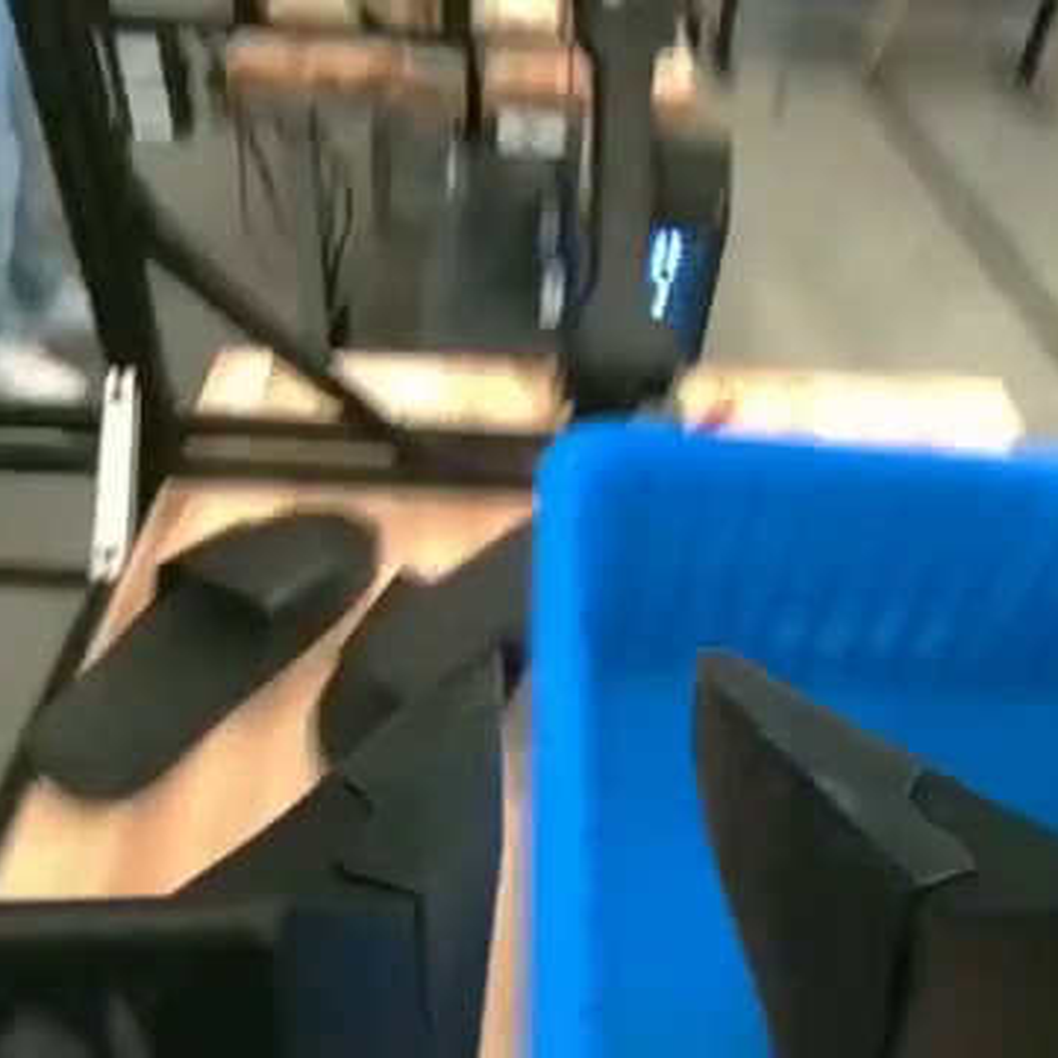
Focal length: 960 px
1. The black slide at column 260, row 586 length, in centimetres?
26.7 centimeters
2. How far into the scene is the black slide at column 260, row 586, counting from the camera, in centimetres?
62.8 centimeters
